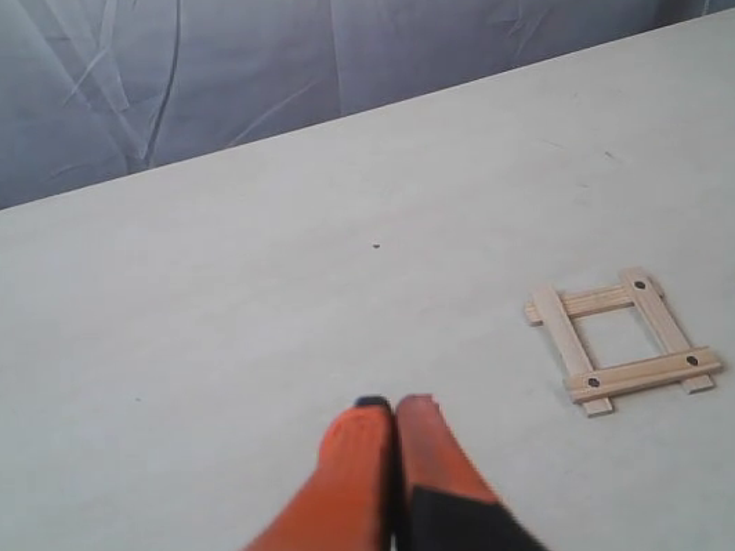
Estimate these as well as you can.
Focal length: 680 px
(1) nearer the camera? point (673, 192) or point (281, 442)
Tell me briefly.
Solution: Measured from the camera, the closer of point (673, 192) and point (281, 442) is point (281, 442).
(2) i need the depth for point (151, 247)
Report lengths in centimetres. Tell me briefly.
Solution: In camera coordinates, point (151, 247) has a depth of 58.8cm.
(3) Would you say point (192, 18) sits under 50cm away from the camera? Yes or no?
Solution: no
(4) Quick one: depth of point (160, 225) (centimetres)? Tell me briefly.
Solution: The range from the camera to point (160, 225) is 60.8cm.
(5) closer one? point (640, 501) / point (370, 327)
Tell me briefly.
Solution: Between point (640, 501) and point (370, 327), the one that comes first in depth is point (640, 501).
